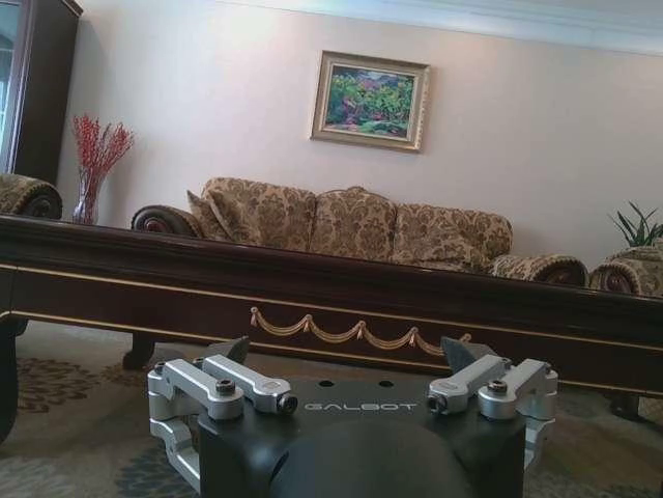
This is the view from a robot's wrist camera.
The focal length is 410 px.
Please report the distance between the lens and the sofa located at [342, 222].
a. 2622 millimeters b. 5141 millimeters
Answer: a.
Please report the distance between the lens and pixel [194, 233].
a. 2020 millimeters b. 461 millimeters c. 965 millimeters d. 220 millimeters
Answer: a.
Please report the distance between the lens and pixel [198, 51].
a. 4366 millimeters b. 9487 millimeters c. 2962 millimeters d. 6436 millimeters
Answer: c.
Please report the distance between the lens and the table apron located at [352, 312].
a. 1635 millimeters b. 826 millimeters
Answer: b.
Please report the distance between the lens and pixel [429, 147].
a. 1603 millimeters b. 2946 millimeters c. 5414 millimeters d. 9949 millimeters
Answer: b.
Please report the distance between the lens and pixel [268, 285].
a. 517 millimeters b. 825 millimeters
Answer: b.
